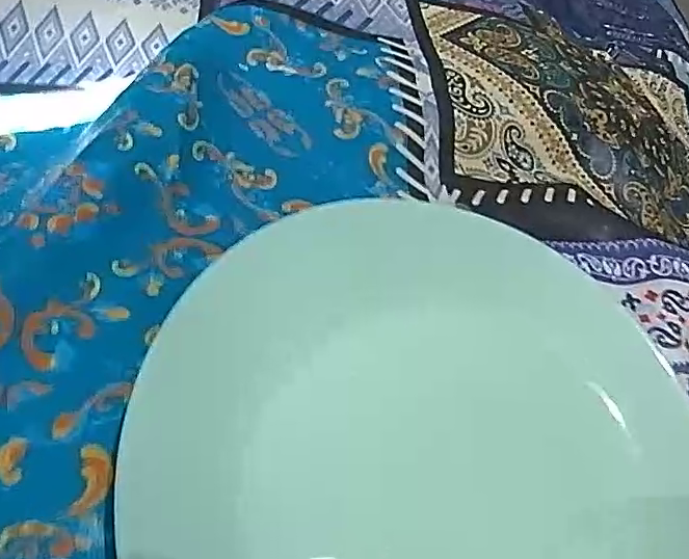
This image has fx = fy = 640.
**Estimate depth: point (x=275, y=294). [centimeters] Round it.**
16

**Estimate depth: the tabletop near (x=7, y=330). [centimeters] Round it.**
13

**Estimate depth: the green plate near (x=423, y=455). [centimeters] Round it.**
15

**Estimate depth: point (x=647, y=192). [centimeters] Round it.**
28

